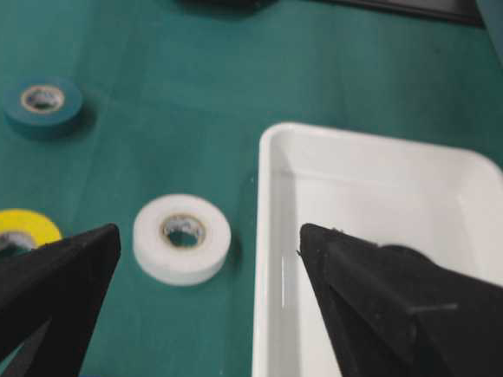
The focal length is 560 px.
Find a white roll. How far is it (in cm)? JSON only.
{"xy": [174, 264], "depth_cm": 41.8}
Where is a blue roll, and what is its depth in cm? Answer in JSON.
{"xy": [43, 106], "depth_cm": 52.3}
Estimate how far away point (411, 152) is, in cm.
51.6
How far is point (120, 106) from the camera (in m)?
0.548
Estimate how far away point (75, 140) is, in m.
0.508
